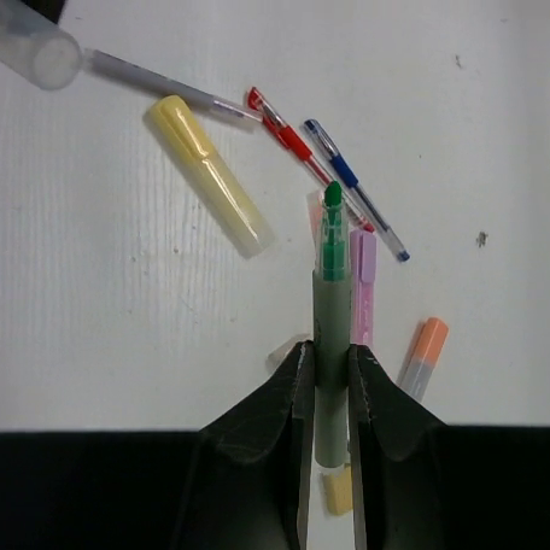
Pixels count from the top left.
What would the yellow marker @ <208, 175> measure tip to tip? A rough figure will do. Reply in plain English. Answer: About 12 cm, I think.
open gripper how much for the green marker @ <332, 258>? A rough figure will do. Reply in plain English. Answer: Something like 1 cm.
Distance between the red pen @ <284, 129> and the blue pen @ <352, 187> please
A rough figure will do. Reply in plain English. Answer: Somewhere around 8 cm.
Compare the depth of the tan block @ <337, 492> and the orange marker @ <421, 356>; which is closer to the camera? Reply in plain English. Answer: The tan block, by the look of it.
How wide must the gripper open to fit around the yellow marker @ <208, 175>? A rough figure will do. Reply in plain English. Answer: 2 cm
